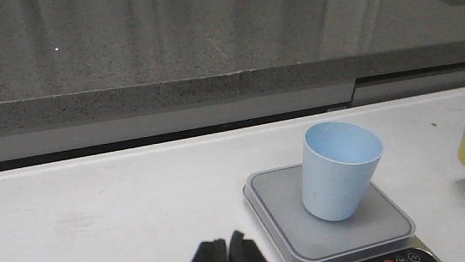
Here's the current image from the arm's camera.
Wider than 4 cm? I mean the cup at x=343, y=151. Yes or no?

yes

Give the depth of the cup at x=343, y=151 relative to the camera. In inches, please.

17.3 in

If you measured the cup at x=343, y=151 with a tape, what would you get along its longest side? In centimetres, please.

10.0 cm

